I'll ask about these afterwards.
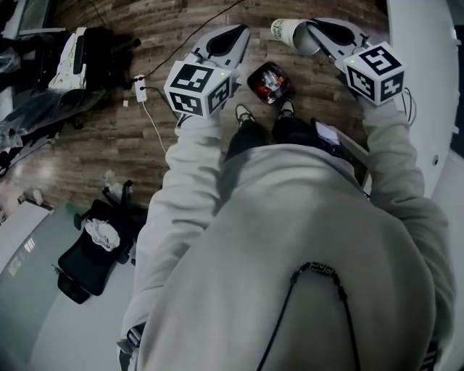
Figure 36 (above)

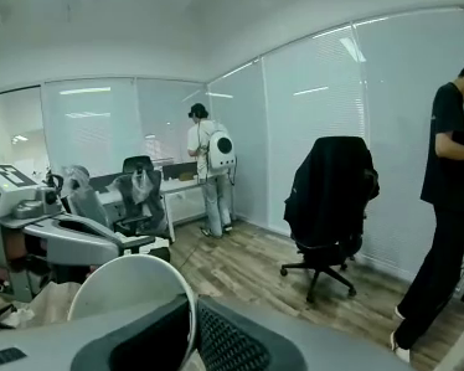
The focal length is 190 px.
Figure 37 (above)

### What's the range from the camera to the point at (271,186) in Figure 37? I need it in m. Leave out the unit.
2.40

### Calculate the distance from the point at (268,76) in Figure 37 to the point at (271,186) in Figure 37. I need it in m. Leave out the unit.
1.32

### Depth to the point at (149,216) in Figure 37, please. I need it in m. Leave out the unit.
1.89

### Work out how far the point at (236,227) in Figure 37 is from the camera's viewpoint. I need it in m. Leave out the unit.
2.65

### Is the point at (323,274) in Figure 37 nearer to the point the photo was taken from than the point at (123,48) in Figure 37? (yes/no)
Yes.

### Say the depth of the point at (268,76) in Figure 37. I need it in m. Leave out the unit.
2.06

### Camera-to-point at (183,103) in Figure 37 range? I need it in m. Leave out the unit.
2.60

